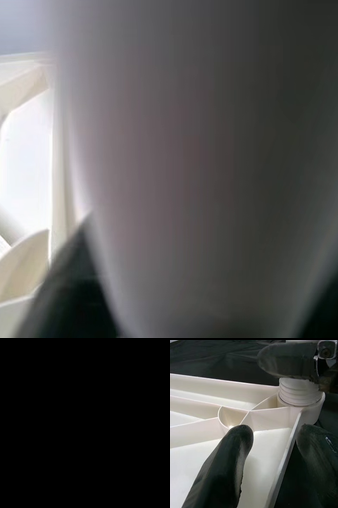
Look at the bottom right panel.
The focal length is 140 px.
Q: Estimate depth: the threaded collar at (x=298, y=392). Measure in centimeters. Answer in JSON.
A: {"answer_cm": 13.3}
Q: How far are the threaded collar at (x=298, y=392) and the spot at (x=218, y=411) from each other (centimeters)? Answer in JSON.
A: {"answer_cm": 10.0}
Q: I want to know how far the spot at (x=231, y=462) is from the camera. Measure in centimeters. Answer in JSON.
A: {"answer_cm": 6.2}
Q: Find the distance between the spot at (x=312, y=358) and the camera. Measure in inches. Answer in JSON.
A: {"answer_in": 3.7}
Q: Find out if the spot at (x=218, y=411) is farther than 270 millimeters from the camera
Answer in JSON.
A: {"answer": false}
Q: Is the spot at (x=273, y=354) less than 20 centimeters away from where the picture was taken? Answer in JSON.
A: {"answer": true}
